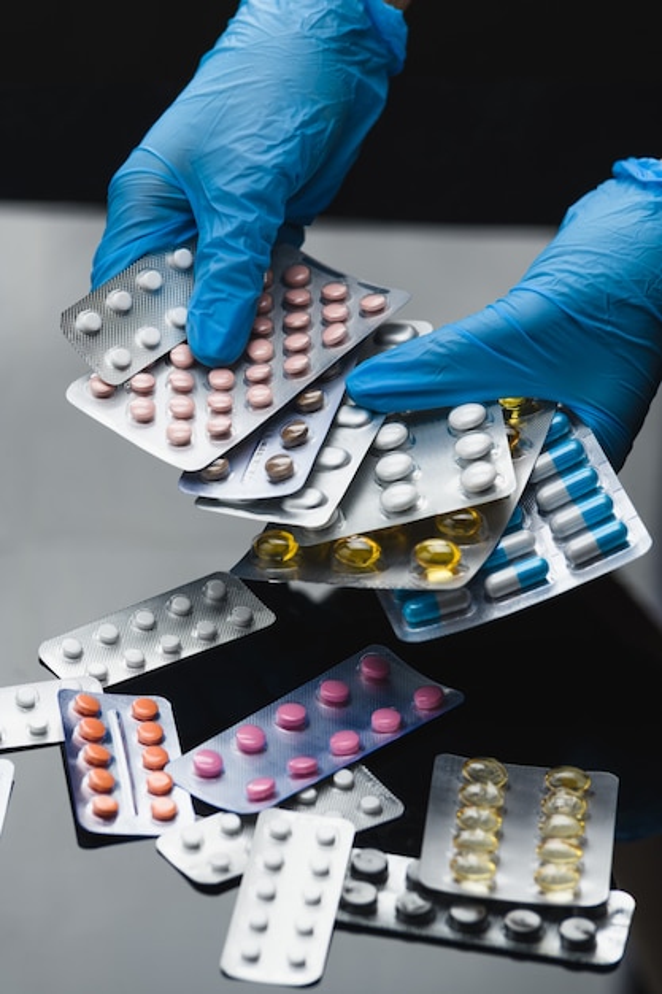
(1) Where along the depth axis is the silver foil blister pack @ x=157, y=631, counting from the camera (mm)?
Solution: 919 mm
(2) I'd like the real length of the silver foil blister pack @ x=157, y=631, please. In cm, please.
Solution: 8.8 cm
